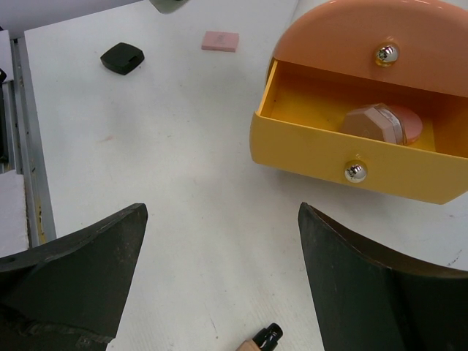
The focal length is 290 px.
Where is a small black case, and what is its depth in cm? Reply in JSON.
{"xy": [122, 58], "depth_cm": 56.9}
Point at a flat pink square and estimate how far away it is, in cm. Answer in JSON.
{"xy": [220, 41], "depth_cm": 61.0}
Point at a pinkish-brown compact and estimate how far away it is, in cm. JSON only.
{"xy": [384, 123], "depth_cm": 28.5}
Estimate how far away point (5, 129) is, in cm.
50.6
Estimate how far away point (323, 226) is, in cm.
11.3
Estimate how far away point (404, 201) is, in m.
0.419
